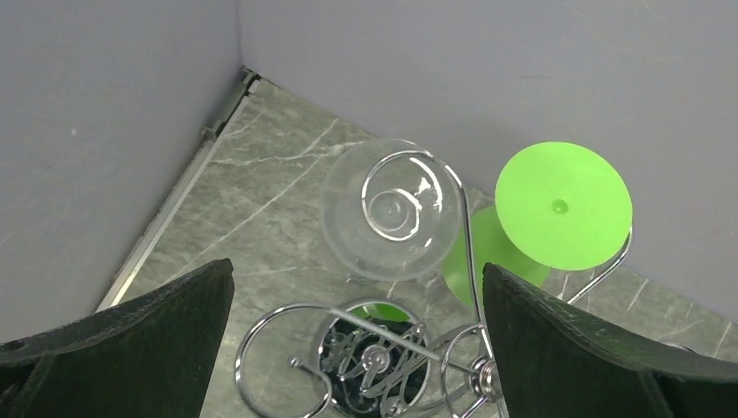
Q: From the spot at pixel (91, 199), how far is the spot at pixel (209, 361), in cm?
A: Best guess: 34.2cm.
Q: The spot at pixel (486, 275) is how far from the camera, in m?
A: Maybe 0.142m.
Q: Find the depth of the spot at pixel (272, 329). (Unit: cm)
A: I'd say 50.6cm.
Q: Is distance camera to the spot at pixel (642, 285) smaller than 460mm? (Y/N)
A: N
